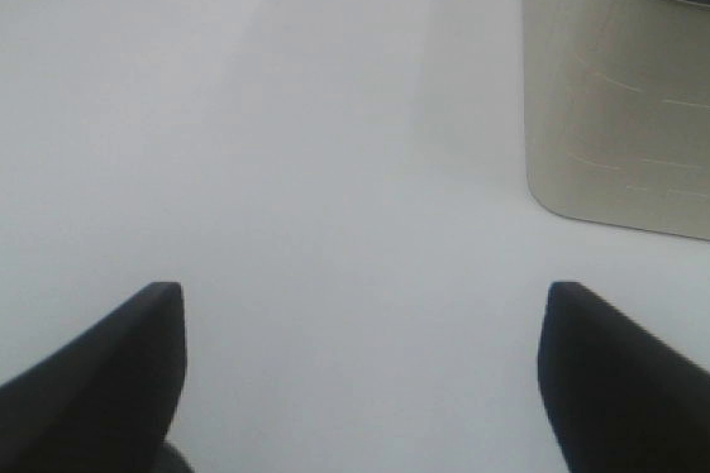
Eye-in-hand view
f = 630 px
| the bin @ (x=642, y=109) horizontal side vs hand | right |
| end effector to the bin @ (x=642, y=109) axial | 24.4 cm |
